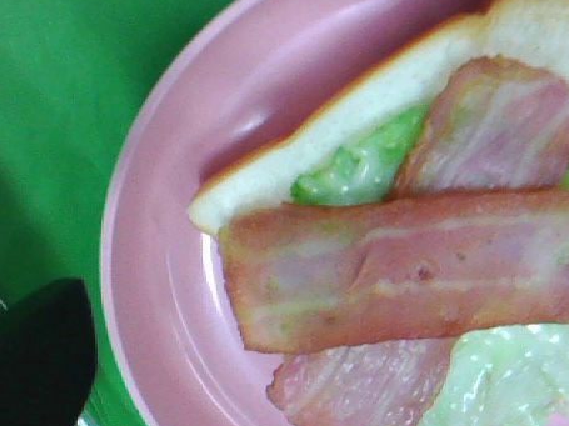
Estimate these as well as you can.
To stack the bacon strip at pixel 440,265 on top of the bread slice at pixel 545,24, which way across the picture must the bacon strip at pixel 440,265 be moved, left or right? right
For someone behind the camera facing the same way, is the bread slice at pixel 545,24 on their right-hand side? yes
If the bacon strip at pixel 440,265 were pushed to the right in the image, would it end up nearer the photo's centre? no
